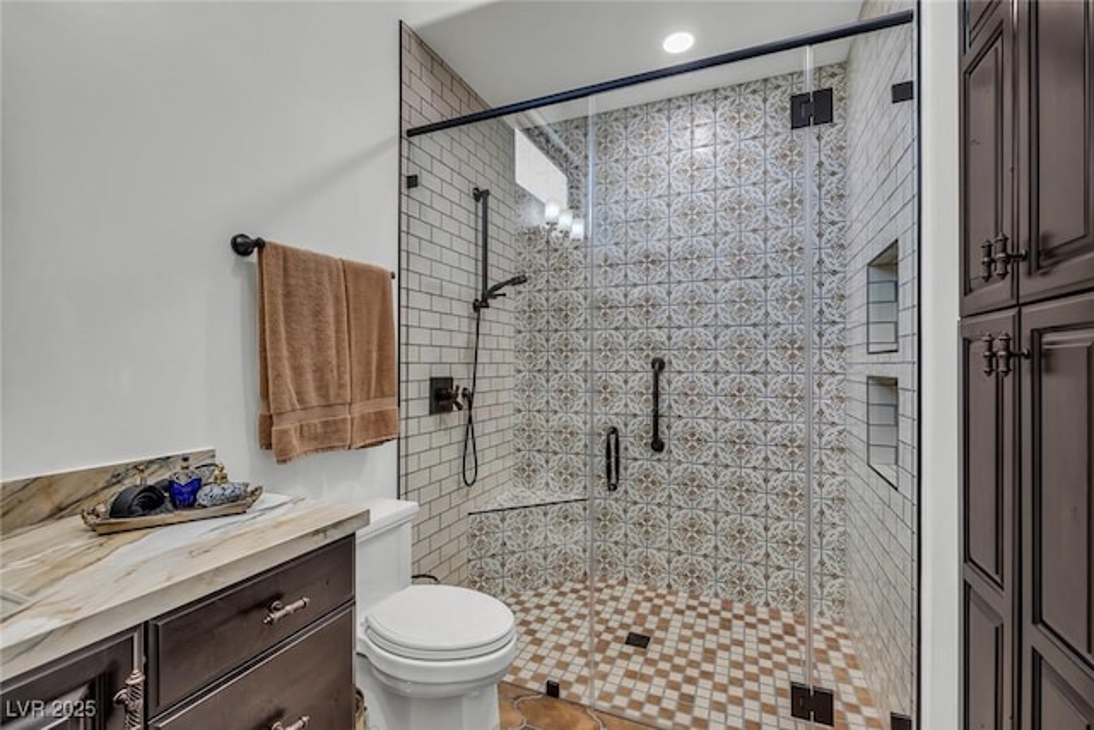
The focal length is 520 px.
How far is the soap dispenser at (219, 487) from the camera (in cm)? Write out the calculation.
Edges: (200, 488), (249, 488)
True size ≈ 11.0 cm
Size in pixels = 249 - 200 = 49 px
Depth = focal length × true size / size in pixels = 520 × 11.0 / 49 = 116.7 cm
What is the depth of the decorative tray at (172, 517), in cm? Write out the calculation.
Edges: (82, 521), (260, 498)
True size ≈ 36.8 cm
Size in pixels = √((260 - 82)² + (521 - 498)²) = 179 px
Depth = focal length × true size / size in pixels = 520 × 36.8 / 179 = 106.9 cm
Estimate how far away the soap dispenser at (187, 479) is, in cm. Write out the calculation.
Edges: (190, 457), (171, 506)
True size ≈ 11.5 cm
Size in pixels = √((190 - 171)² + (506 - 457)²) = 53 px
Depth = focal length × true size / size in pixels = 520 × 11.5 / 53 = 112.8 cm
